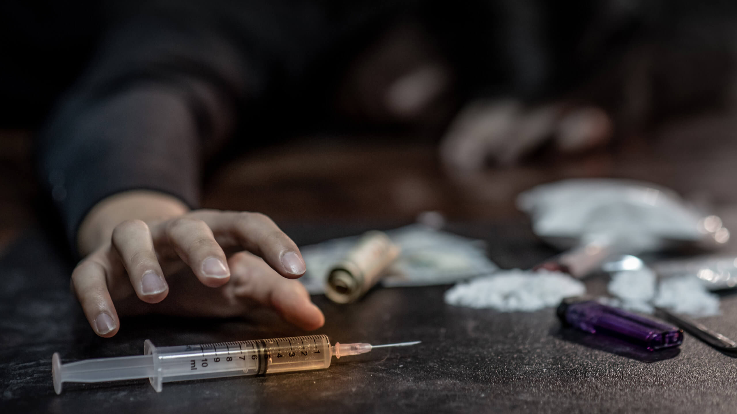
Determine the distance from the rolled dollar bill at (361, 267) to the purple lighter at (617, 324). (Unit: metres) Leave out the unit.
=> 0.142
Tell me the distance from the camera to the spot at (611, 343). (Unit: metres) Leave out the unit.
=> 0.390
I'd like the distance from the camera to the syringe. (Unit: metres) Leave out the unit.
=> 0.357
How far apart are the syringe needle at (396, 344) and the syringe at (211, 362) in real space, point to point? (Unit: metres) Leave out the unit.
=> 0.091
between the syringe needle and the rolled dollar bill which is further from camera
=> rolled dollar bill
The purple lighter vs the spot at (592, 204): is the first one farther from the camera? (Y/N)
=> N.
